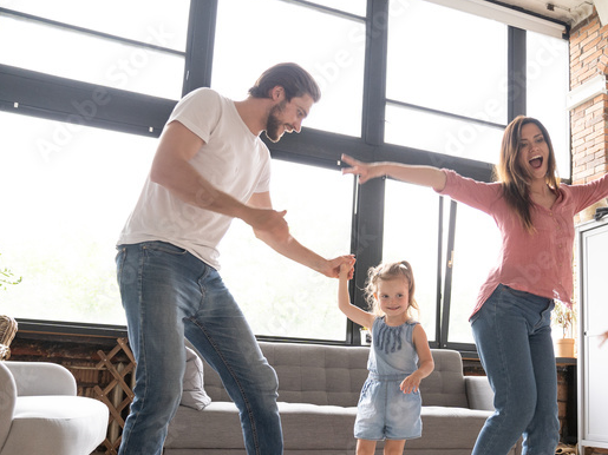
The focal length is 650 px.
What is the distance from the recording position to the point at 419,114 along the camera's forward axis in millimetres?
5733

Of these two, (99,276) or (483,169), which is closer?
(99,276)

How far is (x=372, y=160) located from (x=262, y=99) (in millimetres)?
3538

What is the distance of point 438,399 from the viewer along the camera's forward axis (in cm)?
397

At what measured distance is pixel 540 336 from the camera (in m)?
1.94

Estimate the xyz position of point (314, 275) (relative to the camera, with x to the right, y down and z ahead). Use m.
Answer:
(0.10, 0.38, 5.18)

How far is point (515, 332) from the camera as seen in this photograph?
6.14 ft

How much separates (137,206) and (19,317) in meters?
3.05

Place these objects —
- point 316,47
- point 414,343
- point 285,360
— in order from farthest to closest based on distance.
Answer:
point 316,47 → point 285,360 → point 414,343

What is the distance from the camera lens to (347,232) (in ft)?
17.3

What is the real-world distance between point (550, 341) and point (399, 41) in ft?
14.4

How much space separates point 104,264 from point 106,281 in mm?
126

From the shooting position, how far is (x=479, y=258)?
218 inches

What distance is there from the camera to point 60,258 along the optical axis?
4.69m

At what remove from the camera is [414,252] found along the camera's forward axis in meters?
5.41

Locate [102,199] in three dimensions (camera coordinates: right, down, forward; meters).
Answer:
(-1.37, -0.17, 4.90)

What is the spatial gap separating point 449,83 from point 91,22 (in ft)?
9.56

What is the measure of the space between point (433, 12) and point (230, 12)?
6.16ft

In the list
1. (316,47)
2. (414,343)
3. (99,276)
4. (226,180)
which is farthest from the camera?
(316,47)

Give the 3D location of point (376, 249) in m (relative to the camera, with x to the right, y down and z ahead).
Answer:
(0.59, 0.18, 5.20)

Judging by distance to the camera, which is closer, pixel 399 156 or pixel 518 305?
pixel 518 305

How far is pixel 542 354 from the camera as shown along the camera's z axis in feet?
6.33

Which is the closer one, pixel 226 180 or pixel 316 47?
pixel 226 180
